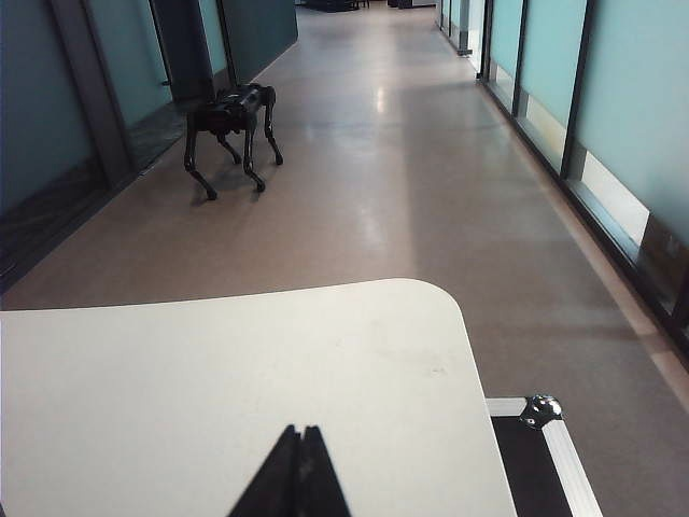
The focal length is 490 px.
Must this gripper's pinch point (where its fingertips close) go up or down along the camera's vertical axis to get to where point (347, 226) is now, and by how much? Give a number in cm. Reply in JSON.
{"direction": "up", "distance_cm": 17.2}

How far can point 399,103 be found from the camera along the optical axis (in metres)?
3.88

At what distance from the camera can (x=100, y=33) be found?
2.55 meters

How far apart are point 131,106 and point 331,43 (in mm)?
3776

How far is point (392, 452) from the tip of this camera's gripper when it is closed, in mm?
197

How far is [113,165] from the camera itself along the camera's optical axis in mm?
2610

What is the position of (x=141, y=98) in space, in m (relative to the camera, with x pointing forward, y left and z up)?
(2.959, 1.257, 0.952)

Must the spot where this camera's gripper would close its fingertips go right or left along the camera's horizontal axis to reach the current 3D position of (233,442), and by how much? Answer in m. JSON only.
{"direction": "left", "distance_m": 0.060}

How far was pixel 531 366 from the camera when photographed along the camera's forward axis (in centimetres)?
137.7

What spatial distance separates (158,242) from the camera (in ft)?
7.02

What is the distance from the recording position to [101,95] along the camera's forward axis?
2.49 metres

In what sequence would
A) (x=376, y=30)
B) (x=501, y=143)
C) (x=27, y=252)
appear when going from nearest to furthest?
(x=27, y=252)
(x=501, y=143)
(x=376, y=30)

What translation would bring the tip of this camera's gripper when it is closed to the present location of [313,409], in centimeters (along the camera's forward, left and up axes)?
(21.0, 1.4, -5.8)

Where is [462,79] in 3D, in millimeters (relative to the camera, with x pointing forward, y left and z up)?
(4524, -1028, 1637)

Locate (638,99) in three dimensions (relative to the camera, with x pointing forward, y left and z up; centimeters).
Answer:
(165.8, -97.2, 53.0)

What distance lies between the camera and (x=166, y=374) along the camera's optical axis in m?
0.34

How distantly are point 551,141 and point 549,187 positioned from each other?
372 millimetres

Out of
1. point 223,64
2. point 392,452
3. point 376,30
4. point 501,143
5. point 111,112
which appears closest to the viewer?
point 392,452

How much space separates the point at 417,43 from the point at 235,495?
618.3 centimetres

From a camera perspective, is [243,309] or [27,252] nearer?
[243,309]

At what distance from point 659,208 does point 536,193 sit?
0.80 m

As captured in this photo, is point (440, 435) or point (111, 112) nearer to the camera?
point (440, 435)

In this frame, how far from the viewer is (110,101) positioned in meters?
2.56

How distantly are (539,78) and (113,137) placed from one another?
2.30 meters

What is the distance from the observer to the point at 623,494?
103.9 centimetres

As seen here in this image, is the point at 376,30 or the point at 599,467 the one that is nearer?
the point at 599,467

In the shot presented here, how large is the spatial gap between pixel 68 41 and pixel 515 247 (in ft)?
7.13
